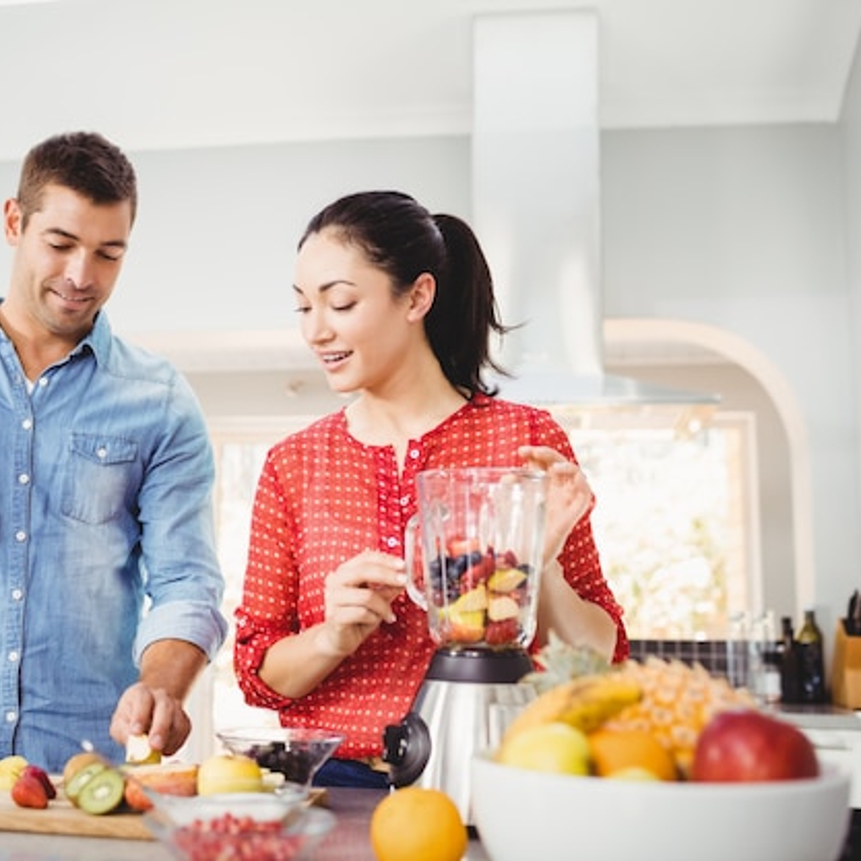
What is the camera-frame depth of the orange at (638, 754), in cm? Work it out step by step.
Opposite edges: (591, 751), (674, 757)
Physical size parallel to the image plane ≈ 5.3 cm
Apparent size = √((674 - 591)² + (757 - 751)²) = 83 px
Focal length ≈ 1180 px
Depth = focal length · physical size / apparent size = 1180 · 5.3 / 83 = 75.3 cm
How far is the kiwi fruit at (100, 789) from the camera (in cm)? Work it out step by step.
Opposite edges: (77, 795), (124, 795)
Physical size parallel to the image plane ≈ 4.3 cm
Apparent size = 124 - 77 = 47 px
Depth = focal length · physical size / apparent size = 1180 · 4.3 / 47 = 108.0 cm
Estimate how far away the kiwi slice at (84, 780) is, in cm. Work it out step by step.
Opposite edges: (98, 761), (68, 799)
Physical size parallel to the image plane ≈ 4.5 cm
Apparent size = √((98 - 68)² + (799 - 761)²) = 48 px
Depth = focal length · physical size / apparent size = 1180 · 4.5 / 48 = 110.6 cm
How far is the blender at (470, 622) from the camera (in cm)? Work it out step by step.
Opposite edges: (506, 468), (467, 827)
Physical size parallel to the image plane ≈ 32.6 cm
Apparent size = √((506 - 467)² + (827 - 468)²) = 361 px
Depth = focal length · physical size / apparent size = 1180 · 32.6 / 361 = 106.6 cm
